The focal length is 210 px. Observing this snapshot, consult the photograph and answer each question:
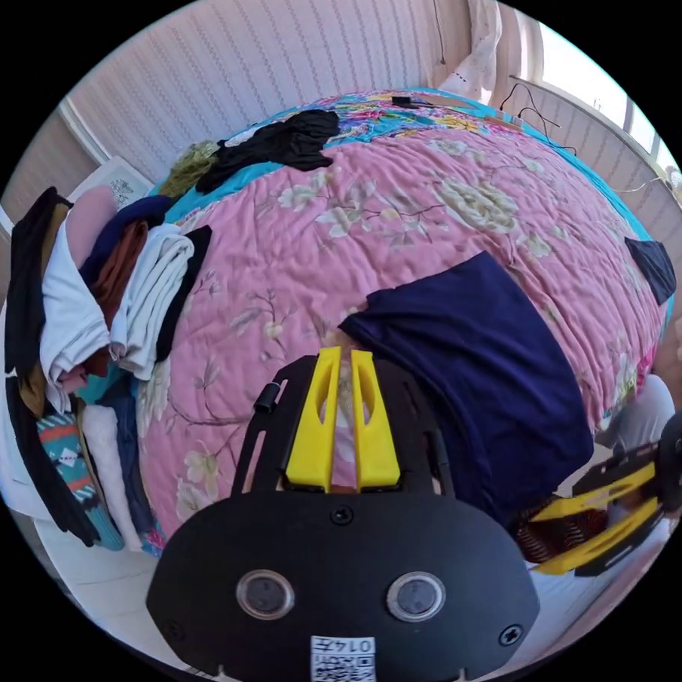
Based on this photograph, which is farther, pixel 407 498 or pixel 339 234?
pixel 339 234

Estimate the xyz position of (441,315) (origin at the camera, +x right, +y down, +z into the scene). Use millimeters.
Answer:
(133, -35, 259)

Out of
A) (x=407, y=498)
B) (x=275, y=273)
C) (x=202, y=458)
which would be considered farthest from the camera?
(x=275, y=273)

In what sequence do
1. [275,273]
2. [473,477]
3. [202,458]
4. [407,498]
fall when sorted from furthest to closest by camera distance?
[275,273], [202,458], [473,477], [407,498]

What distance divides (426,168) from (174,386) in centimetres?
70.6

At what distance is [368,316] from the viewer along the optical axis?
10.82 inches

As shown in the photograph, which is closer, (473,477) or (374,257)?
(473,477)

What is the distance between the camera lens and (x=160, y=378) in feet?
1.091

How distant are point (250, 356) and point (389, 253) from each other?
0.874 feet

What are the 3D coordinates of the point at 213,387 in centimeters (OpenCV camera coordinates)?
(-19.7, 7.0, 28.9)

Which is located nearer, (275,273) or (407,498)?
(407,498)

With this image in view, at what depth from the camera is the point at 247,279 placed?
35.0 centimetres

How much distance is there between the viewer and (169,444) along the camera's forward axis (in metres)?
0.269

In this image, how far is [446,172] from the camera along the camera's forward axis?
36.9 centimetres

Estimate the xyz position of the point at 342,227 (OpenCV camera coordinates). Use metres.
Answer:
(0.001, -0.206, 0.357)

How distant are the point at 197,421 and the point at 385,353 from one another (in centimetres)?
30.1

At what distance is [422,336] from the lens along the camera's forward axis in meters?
0.253

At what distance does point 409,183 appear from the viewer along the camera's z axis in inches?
14.66

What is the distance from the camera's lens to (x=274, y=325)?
0.301m

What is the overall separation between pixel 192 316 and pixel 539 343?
59.3 centimetres

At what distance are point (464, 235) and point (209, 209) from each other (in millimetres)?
684

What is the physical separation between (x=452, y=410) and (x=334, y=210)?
40.2 centimetres

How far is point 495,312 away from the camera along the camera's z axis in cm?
24.9
